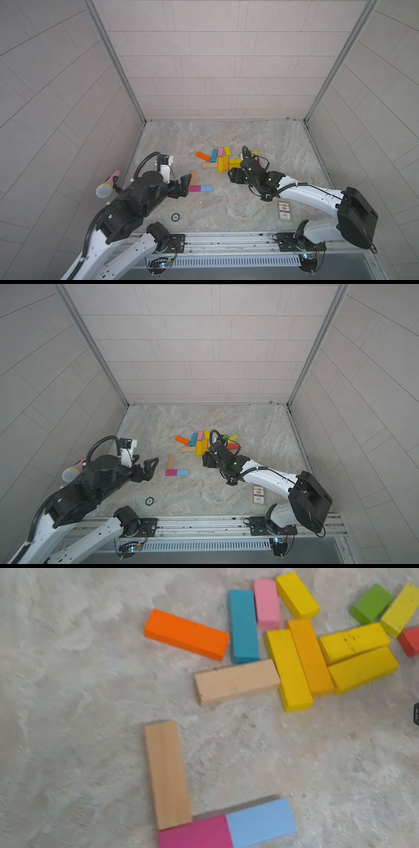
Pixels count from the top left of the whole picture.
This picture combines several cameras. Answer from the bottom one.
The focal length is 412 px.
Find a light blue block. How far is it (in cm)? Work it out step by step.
Position in the image: (261, 821)
Endpoints: (230, 832), (293, 814)
Apparent size = √((293 - 230)² + (832 - 814)²) = 66 px
Actual size ≈ 5.6 cm
Depth = focal length × actual size / apparent size = 412 × 5.6 / 66 = 35.0 cm
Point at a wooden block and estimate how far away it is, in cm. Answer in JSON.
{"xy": [167, 774], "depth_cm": 35.8}
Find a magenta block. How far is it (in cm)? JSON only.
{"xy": [193, 842], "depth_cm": 33.6}
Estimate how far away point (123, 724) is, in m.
0.383
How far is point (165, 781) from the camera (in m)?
0.356
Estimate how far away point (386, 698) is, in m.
0.465
